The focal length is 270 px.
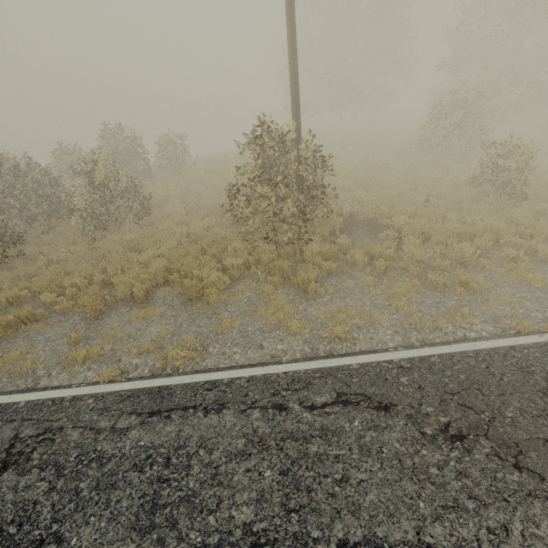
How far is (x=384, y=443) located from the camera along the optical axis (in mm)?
3568

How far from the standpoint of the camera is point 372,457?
3.45 meters

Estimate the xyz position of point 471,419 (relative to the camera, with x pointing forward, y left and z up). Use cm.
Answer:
(371, -267, -197)

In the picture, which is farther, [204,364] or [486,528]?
[204,364]

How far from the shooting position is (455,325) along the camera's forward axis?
5.36 metres

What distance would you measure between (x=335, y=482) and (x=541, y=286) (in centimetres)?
617

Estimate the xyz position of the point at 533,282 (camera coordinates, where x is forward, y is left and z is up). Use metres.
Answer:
(6.06, -5.73, -0.18)

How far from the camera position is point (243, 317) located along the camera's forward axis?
6.26 meters

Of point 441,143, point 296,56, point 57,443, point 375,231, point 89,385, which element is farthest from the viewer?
point 441,143

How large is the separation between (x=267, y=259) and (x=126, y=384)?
4.53m

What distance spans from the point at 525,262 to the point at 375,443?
19.5 feet

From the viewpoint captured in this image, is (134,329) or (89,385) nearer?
(89,385)

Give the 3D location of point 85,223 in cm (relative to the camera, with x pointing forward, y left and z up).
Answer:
(1050, 724, 192)

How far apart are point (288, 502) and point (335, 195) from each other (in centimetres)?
777

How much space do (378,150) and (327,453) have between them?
1863cm

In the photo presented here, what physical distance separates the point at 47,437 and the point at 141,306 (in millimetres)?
3280

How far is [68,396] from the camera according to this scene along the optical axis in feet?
15.7

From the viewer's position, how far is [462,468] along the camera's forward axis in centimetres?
324

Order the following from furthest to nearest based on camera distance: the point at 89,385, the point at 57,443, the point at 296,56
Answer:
1. the point at 296,56
2. the point at 89,385
3. the point at 57,443

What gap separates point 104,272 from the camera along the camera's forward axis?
29.5ft

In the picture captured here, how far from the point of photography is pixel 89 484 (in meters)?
3.55

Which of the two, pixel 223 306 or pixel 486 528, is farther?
pixel 223 306
